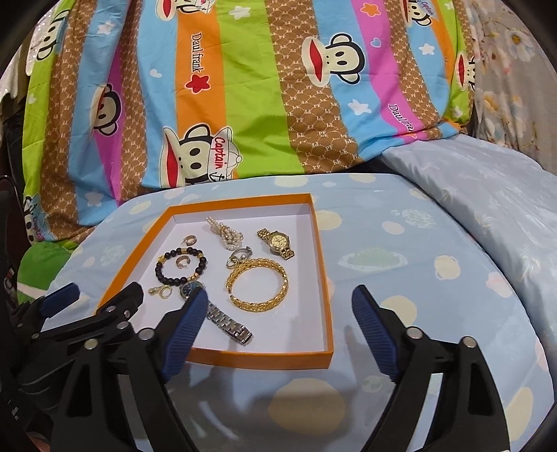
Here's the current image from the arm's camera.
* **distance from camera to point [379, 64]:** 0.46 m.
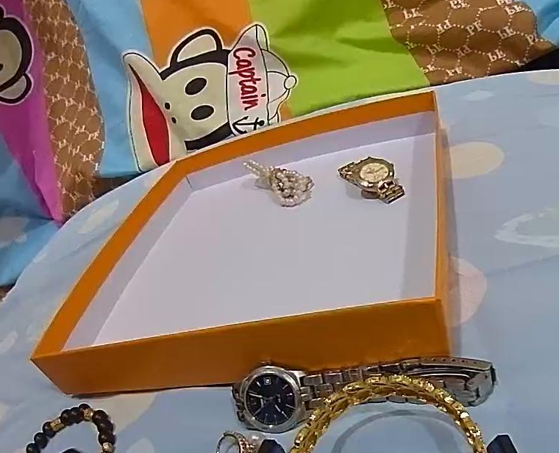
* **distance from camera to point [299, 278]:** 0.22 m.
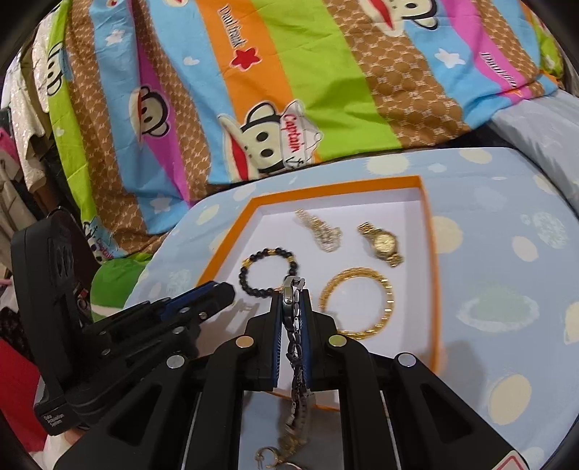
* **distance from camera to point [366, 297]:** 0.16 m.
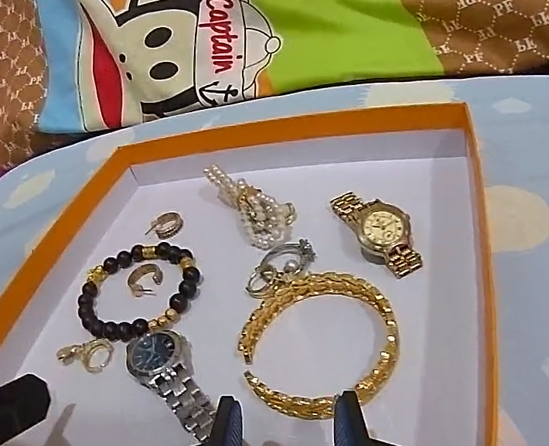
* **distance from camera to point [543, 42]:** 0.33 m.
